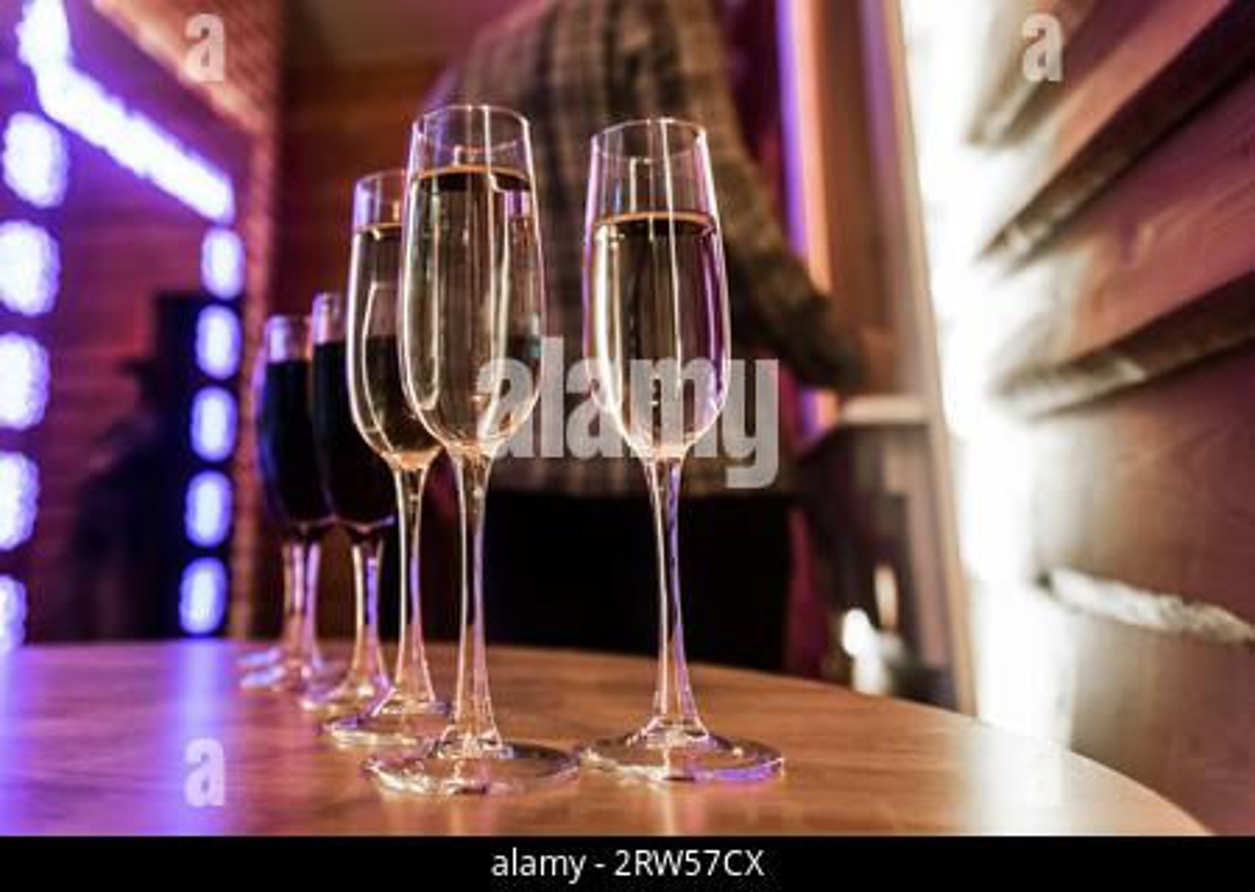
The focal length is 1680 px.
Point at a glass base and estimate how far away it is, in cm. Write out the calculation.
Location: (472, 770)
Edges: (369, 773), (575, 767)
Size in the image = sqrt((575 - 369)^2 + (773 - 767)^2) = 206 px
Physical size ≈ 6.4 cm
Distance = focal length * physical size / size in the image = 1680 * 6.4 / 206 = 52.2 cm
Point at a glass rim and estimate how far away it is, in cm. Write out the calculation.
Location: (645, 124)
Edges: (589, 140), (704, 129)
Size in the image = sqrt((704 - 589)^2 + (140 - 129)^2) = 116 px
Physical size ≈ 4.0 cm
Distance = focal length * physical size / size in the image = 1680 * 4.0 / 116 = 57.9 cm
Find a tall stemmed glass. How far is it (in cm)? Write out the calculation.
Location: (469, 391)
Edges: (469, 107), (475, 793)
Size in the image = sqrt((475 - 469)^2 + (793 - 107)^2) = 686 px
Physical size ≈ 22.5 cm
Distance = focal length * physical size / size in the image = 1680 * 22.5 / 686 = 55.1 cm
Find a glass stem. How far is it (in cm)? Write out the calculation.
Location: (472, 645)
Edges: (472, 455), (472, 756)
Size in the image = 756 - 455 = 301 px
Physical size ≈ 9.8 cm
Distance = focal length * physical size / size in the image = 1680 * 9.8 / 301 = 54.7 cm
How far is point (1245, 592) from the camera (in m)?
0.644
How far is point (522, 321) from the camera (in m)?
0.554
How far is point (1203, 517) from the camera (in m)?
0.681
